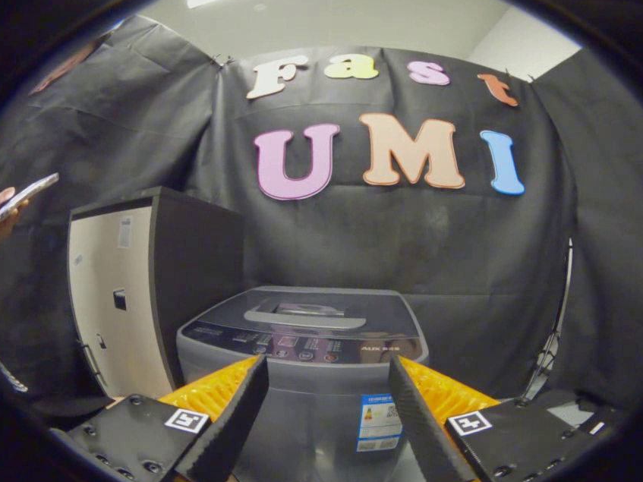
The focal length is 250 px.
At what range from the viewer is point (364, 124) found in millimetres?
728

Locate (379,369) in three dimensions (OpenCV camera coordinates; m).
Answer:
(0.068, 0.174, 0.252)

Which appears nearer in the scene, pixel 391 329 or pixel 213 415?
pixel 213 415

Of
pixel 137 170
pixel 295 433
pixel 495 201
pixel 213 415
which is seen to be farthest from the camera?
pixel 495 201

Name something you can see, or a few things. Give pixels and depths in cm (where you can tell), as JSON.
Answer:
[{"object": "tall cabinet", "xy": [149, 291], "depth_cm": 30.6}, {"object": "phone", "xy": [26, 195]}, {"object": "washing machine", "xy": [309, 406], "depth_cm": 25.3}]

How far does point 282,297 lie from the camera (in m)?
0.53

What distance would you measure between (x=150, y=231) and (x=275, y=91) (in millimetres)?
847

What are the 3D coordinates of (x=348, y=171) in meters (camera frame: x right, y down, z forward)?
(0.079, -0.248, 0.737)

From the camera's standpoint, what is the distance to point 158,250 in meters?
0.32

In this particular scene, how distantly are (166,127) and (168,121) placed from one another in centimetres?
3.4

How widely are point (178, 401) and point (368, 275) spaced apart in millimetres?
688

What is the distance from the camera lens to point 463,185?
681mm

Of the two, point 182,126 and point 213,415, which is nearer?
point 213,415

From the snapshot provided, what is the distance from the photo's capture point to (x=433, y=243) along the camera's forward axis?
695 mm

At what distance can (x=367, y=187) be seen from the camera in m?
0.73

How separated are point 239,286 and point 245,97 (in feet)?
2.84

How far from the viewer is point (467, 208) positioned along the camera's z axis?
0.68 m

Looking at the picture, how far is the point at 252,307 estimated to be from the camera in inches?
18.18
